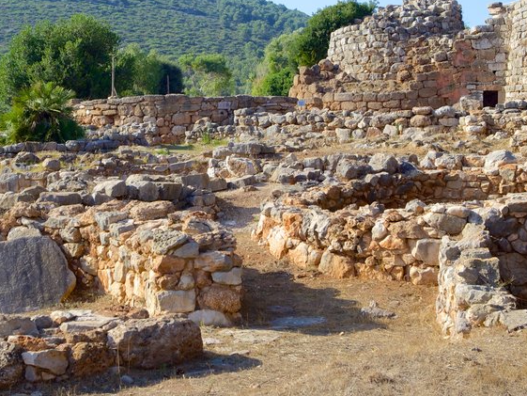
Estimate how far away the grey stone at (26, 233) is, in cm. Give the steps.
Edge pixels: (6, 236), (41, 232)
True size ~ 34.2 cm
Size in the image = sqrt((41 - 6)**2 + (236 - 232)**2) = 35 px
Focal length ~ 840 px
Distance from the camera = focal length * true size / size in the image = 840 * 34.2 / 35 = 820.8 cm
